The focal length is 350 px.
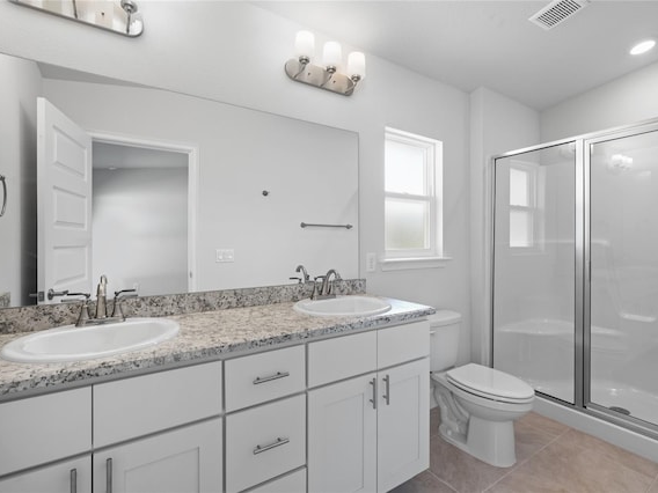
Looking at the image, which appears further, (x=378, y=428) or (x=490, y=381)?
(x=490, y=381)

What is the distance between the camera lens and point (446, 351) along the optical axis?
7.57ft

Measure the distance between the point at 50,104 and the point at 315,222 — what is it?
1253 millimetres

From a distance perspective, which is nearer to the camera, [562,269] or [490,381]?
[490,381]

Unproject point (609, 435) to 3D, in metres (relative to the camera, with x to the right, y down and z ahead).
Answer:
(1.70, 1.14, 2.03)

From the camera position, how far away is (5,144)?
1.32 metres

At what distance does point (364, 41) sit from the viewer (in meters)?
2.13

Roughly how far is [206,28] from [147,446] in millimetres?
1782

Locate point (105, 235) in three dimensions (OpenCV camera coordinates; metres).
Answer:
(-0.93, -0.05, 1.51)

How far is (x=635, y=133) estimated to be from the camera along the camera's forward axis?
2011 mm

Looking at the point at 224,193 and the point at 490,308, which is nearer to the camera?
the point at 224,193

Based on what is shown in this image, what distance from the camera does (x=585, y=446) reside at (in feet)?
6.60

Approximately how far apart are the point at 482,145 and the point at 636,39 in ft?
3.52

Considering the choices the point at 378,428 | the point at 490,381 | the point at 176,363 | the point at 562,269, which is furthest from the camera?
the point at 562,269

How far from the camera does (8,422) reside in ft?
3.03

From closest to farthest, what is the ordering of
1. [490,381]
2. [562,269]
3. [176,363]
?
[176,363]
[490,381]
[562,269]

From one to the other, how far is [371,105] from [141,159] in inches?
55.0

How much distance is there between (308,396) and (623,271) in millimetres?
2138

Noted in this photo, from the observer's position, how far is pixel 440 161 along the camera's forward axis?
2649 millimetres

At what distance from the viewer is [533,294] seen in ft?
8.41

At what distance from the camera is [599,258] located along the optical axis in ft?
7.23

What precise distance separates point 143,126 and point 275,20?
0.93m

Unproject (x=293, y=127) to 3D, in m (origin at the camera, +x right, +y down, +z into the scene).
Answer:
(-0.19, -0.66, 1.97)
